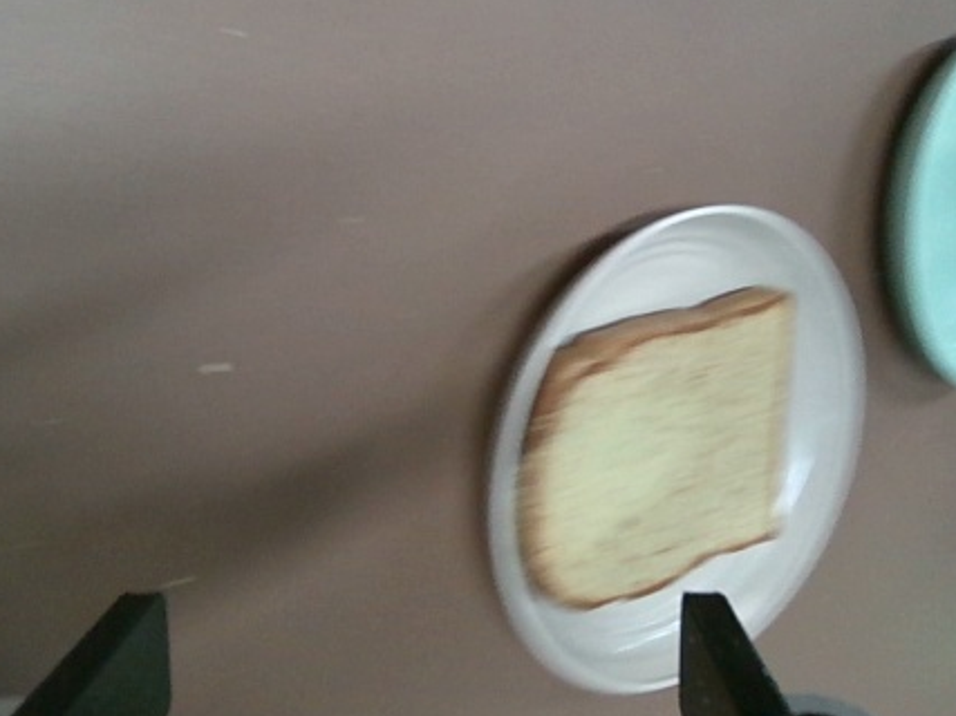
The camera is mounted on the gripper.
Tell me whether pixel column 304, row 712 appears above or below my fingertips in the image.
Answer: below
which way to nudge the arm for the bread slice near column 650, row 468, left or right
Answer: right
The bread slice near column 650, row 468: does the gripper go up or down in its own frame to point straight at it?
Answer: down
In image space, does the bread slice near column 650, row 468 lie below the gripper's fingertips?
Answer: no
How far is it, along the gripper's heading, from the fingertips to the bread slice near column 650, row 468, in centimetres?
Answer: 18.4
